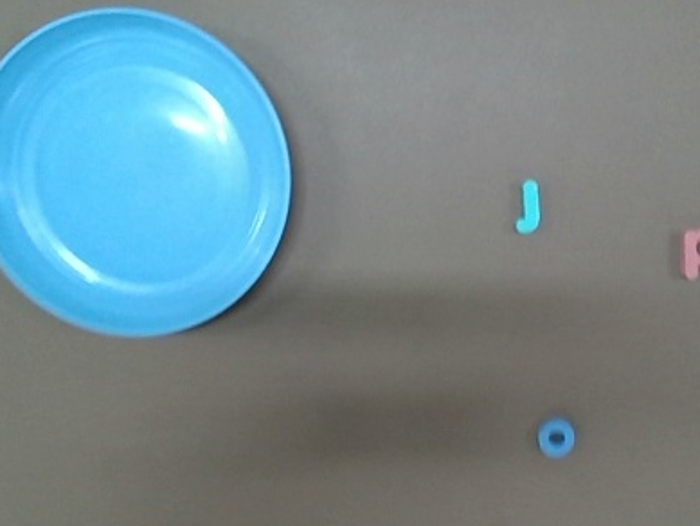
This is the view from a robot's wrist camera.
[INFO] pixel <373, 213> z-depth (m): 0.456
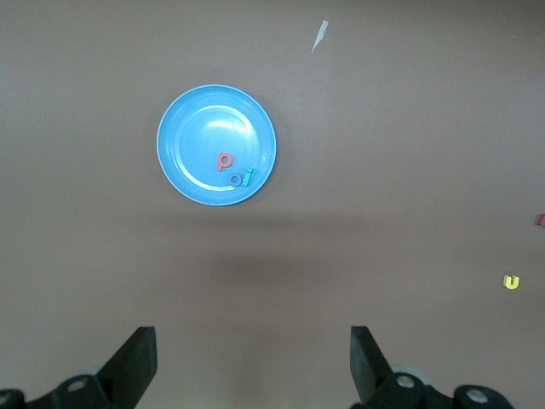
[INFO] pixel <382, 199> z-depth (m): 0.587
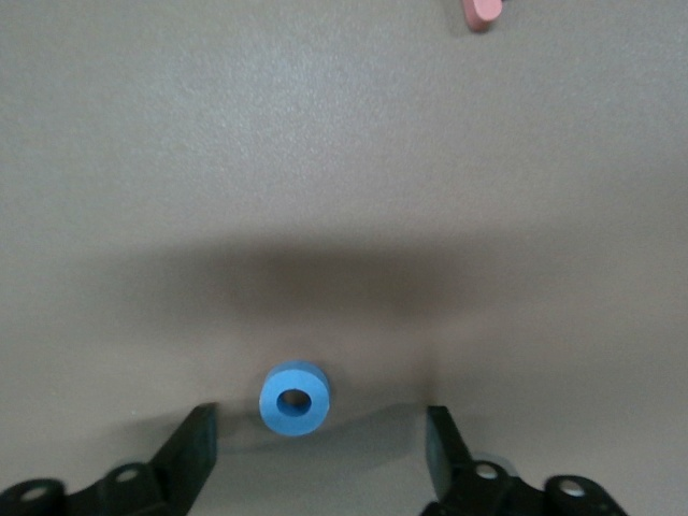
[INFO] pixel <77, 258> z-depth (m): 0.137
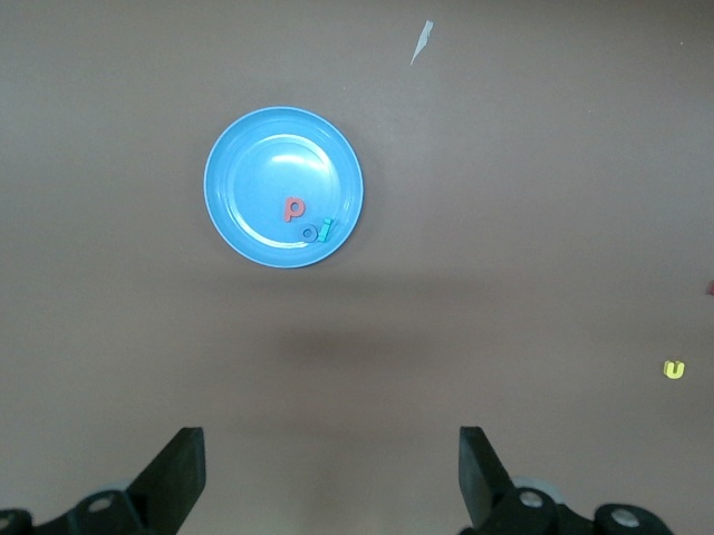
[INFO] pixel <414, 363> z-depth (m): 0.603
